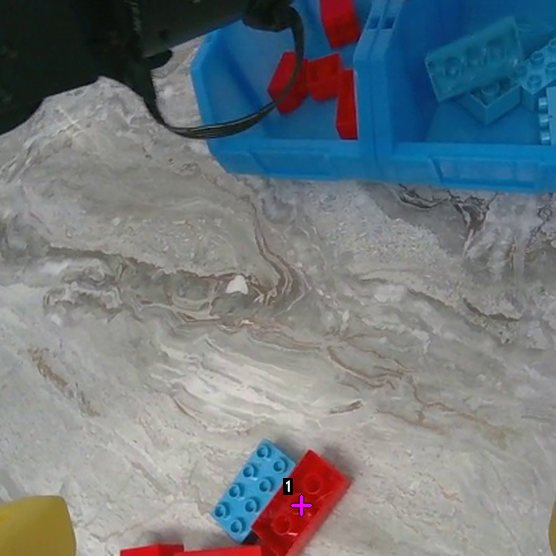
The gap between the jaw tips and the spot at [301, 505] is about 10 in.
